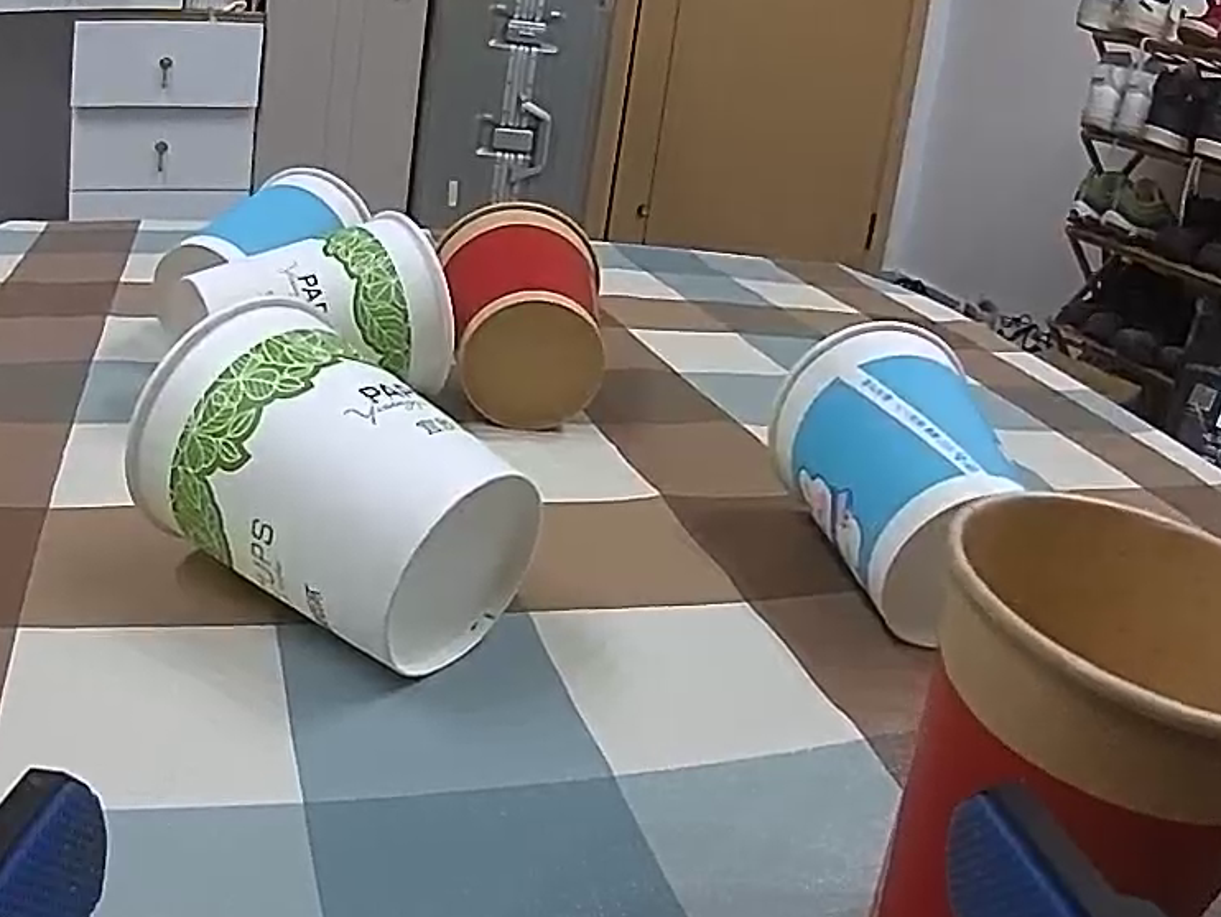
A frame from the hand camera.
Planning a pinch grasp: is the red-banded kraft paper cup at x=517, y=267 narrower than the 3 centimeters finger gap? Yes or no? No
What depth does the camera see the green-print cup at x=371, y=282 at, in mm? Approximately 343 millimeters.
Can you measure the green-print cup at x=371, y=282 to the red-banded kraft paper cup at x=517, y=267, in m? Roughly 0.063 meters.
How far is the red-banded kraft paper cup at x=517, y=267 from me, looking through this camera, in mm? I'd say 378 millimeters.
